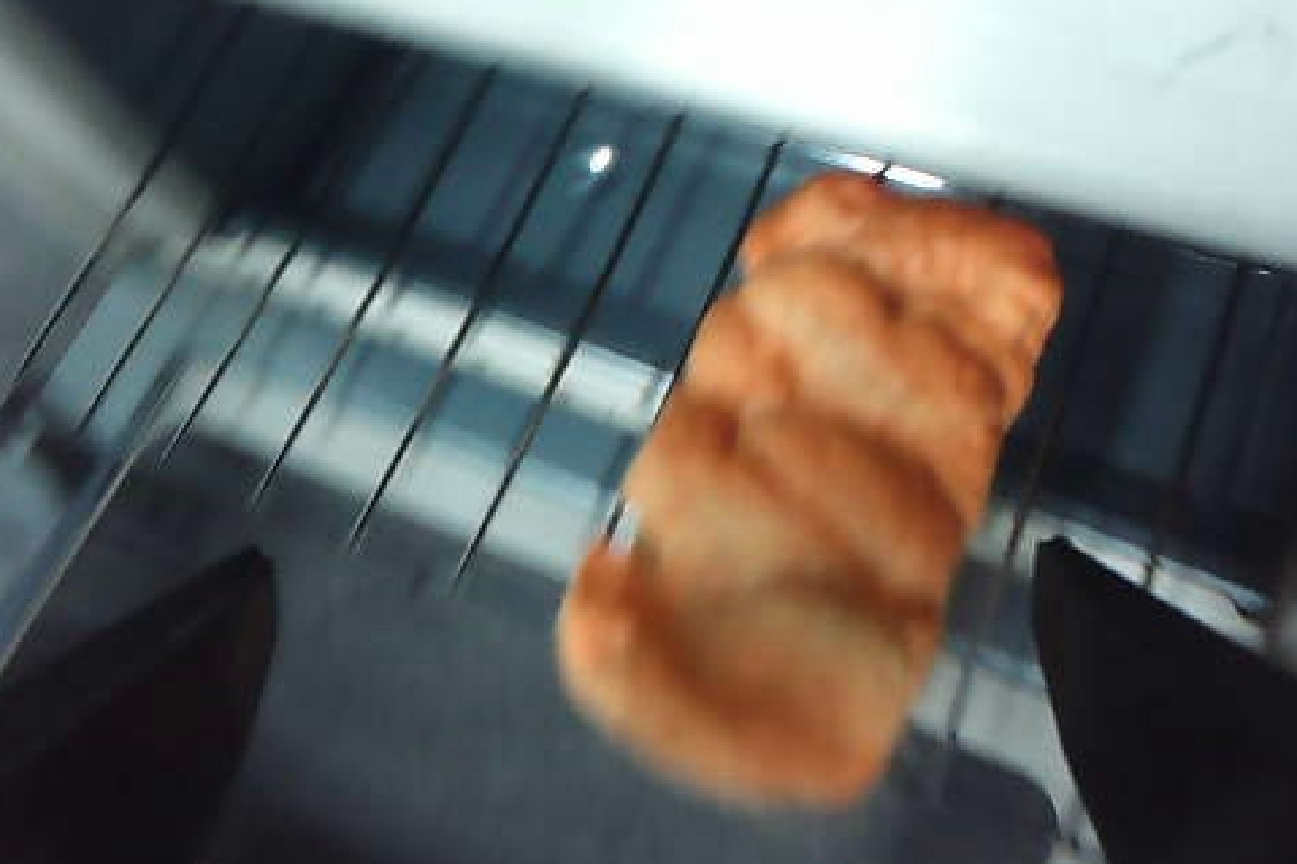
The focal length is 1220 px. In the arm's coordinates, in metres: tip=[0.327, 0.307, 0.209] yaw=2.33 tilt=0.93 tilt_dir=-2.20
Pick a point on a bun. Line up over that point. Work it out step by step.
Bun: at (821, 488)
Where the gripper would land: (749, 708)
Error right in the image ≈ 0.013 m
Error up in the image ≈ 0.029 m
Image right, in the arm's axes = (cos(yaw), sin(yaw)) = (cos(2.33), sin(2.33)) = (-0.688, 0.725)
Image up, in the arm's axes = (-sin(yaw), cos(yaw)) = (-0.725, -0.688)
Move = error right × image right + error up × image up = 0.013 × (-0.688, 0.725) + 0.029 × (-0.725, -0.688) = (-0.030, -0.011) m
Goal = tip + move = (0.327, 0.307) + (-0.030, -0.011) = (0.297, 0.296) m
Length of the move = √((-0.030)² + (-0.011)²) = 0.032 m
Lined up already (within 0.02 m)? 0.032 ≥ 0.02, so no
